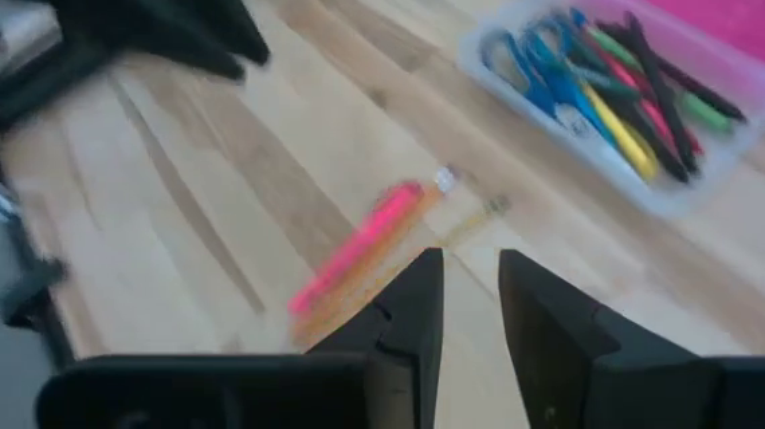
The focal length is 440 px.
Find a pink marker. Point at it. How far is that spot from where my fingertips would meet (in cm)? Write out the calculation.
Where the fingertips would meet: pixel (471, 264), depth ≈ 10.9 cm
Pink marker: pixel (404, 196), depth ≈ 35.3 cm
Forward = object depth − fingertip depth = 35.3 − 10.9 = 24.4 cm
Right of the fingertips ≈ -3.1 cm
Down from the fingertips ≈ -1.4 cm
Total distance = √(forward² + right² + down²) = √(24.4² + (-3.1)² + (-1.4)²) = 24.6 cm
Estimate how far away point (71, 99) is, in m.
0.487
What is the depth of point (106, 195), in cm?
41.8
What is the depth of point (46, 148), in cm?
46.1
